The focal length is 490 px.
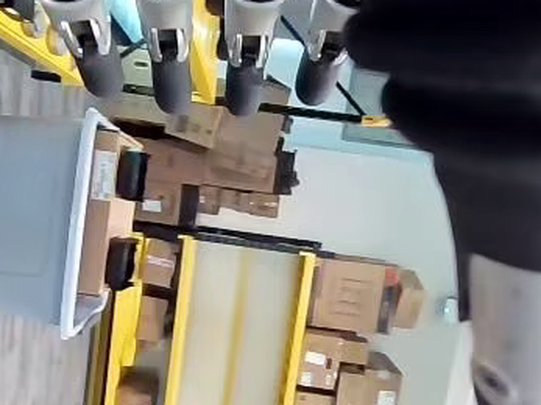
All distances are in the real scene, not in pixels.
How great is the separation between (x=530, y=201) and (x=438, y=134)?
1.7cm

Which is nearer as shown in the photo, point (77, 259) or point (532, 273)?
point (532, 273)

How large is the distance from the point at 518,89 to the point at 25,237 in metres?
1.30

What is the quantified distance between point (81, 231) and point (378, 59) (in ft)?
4.05

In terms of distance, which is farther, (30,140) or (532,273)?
(30,140)

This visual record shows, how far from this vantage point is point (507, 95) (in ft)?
0.23

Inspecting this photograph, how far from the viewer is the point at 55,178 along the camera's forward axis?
1.21 meters

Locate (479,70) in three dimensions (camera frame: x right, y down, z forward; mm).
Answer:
(27, -17, 71)

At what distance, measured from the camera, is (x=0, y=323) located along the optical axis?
1.84 metres

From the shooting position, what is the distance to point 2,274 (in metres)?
1.17

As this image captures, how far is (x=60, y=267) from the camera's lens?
3.856ft

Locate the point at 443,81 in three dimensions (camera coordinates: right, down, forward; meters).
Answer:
(0.024, -0.017, 0.076)

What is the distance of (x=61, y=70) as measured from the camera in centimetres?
174.3

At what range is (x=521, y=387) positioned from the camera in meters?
0.12

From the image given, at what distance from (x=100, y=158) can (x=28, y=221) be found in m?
0.25

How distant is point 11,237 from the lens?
3.891ft

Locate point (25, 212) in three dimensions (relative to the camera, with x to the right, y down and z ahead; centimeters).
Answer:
(-63.7, 2.4, 119.8)

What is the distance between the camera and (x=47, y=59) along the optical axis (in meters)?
1.61

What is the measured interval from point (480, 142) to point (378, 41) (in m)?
0.02

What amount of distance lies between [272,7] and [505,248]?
91 millimetres
